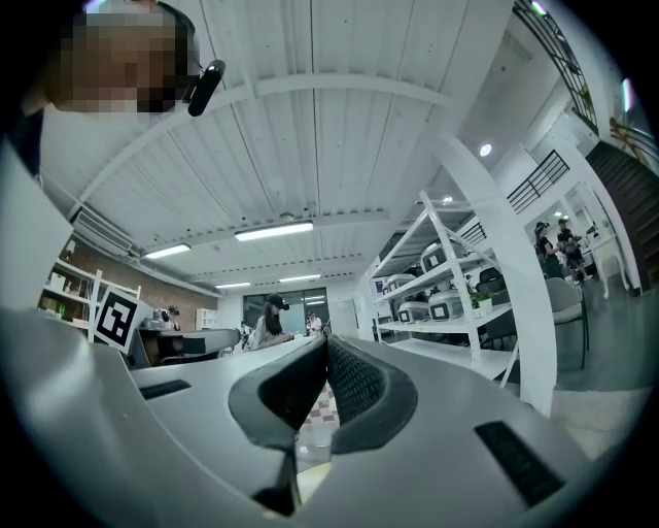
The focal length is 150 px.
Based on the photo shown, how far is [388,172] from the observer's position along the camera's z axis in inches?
74.06

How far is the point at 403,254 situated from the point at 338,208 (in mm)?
1279

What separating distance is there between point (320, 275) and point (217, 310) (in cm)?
405.4

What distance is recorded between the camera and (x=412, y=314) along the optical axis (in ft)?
5.299

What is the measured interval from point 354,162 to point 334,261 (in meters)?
2.933

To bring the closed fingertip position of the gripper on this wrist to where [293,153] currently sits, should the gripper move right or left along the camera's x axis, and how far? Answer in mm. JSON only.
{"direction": "left", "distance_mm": 388}

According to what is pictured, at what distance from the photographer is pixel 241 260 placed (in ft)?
12.010

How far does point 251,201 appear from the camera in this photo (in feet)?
6.709

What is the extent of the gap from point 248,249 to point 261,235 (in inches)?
52.64

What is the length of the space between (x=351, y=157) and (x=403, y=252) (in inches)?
49.98

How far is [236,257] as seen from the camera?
3471 millimetres

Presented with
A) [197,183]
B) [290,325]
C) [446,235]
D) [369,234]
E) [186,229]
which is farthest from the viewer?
[290,325]

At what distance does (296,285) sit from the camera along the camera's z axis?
496.3cm

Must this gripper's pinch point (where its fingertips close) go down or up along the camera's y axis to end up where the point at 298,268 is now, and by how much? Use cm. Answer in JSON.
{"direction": "down", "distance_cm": 19.0}

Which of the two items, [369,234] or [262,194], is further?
[369,234]

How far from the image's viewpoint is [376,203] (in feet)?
8.056

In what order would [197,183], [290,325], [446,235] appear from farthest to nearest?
1. [290,325]
2. [197,183]
3. [446,235]

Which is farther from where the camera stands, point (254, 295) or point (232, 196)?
point (254, 295)

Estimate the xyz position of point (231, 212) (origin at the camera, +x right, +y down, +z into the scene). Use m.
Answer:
(-1.553, -0.742, 2.160)

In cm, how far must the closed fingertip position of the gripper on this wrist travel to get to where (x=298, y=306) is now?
501.4

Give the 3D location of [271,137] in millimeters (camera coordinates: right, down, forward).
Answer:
(-593, -1242, 1286)

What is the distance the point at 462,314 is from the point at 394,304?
461.6 cm

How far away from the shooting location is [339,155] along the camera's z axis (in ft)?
5.223

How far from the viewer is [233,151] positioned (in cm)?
131.4

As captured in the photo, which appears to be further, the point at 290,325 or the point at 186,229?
the point at 290,325

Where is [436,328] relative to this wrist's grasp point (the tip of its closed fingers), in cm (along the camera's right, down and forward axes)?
(83.8, 48.2, 91.7)

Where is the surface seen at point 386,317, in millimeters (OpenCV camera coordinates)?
(2072, 2078, 5306)
